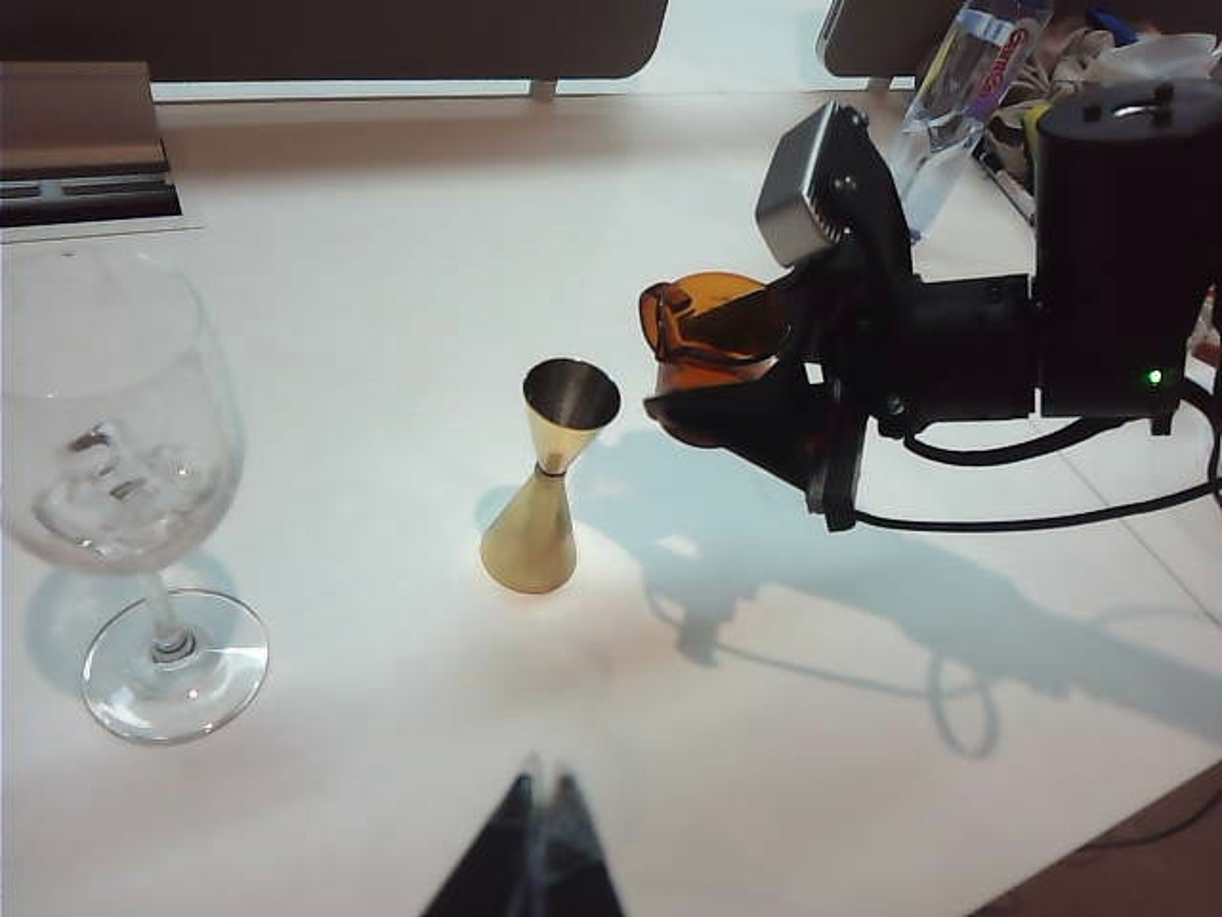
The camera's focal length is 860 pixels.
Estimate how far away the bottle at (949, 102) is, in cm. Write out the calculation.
Real size ≈ 5.9 cm
Edge pixels: (920, 85), (986, 123)
Size in pixels = √((986 - 920)² + (123 - 85)²) = 76 px
Distance = focal length · real size / size in pixels = 860 · 5.9 / 76 = 66.8 cm
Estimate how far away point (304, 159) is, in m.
0.645
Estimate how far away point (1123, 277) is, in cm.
28.9
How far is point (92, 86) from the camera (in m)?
0.575
